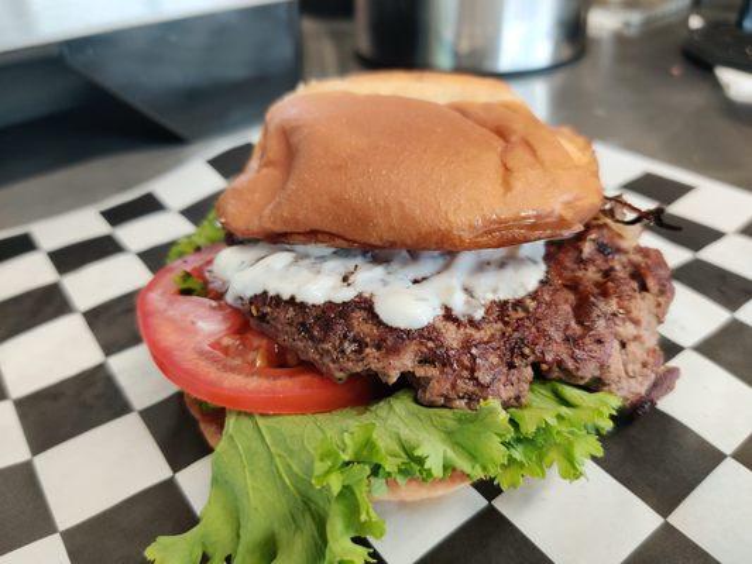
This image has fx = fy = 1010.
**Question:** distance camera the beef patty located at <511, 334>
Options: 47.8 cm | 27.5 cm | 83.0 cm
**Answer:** 27.5 cm

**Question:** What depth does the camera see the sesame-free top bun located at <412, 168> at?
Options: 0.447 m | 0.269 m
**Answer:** 0.269 m

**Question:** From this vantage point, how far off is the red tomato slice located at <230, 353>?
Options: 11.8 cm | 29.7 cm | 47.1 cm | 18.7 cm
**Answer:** 29.7 cm

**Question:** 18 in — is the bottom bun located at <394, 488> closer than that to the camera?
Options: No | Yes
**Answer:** Yes

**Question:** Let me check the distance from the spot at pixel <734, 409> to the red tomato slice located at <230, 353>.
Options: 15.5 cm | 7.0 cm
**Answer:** 15.5 cm

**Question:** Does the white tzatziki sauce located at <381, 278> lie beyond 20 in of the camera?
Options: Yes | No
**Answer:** No

